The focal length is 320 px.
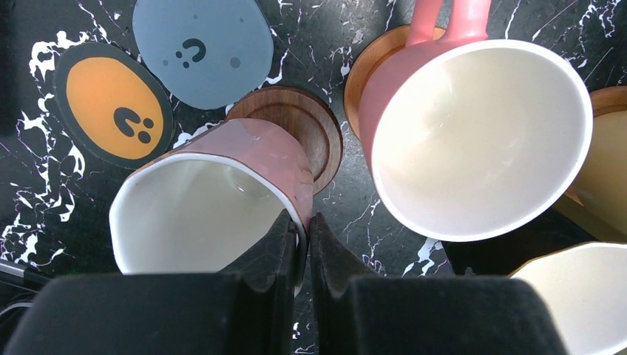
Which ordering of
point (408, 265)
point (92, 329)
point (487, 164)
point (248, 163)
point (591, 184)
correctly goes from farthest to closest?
1. point (408, 265)
2. point (591, 184)
3. point (487, 164)
4. point (248, 163)
5. point (92, 329)

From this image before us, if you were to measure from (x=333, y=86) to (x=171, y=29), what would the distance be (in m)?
0.11

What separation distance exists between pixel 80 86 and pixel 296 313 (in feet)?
0.88

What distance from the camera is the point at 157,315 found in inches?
1.23

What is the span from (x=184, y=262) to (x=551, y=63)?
173mm

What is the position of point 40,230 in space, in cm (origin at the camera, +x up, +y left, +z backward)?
(-4.4, 23.9, -28.2)

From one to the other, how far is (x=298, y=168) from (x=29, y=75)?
0.21m

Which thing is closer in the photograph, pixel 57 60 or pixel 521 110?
pixel 521 110

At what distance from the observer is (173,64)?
215mm

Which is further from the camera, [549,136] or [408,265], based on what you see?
[408,265]

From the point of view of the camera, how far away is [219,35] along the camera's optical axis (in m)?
0.21

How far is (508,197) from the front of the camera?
0.14m

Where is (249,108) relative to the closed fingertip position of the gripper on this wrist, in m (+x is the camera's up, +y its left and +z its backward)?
(0.067, 0.038, -0.070)

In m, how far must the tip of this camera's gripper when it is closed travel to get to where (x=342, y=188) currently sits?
0.11

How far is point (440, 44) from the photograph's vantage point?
0.398 ft

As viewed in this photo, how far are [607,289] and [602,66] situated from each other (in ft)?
0.49

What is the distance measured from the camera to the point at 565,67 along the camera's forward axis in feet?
0.35

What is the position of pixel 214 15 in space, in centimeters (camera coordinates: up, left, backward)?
(10.4, 5.9, -20.1)

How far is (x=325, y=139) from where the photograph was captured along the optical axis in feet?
0.75

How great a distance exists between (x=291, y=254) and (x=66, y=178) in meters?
0.25

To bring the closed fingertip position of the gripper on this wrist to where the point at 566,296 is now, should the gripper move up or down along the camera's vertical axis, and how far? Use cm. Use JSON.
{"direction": "down", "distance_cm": 3.7}

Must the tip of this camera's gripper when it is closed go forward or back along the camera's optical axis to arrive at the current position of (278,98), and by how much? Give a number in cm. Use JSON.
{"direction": "forward", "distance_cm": 6.7}

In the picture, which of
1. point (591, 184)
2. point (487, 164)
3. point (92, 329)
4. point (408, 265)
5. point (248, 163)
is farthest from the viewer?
point (408, 265)

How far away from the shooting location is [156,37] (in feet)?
0.68

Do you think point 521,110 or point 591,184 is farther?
point 591,184

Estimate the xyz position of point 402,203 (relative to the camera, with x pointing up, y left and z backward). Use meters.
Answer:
(-0.010, -0.041, -0.138)

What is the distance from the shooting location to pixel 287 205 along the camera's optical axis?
0.12 m
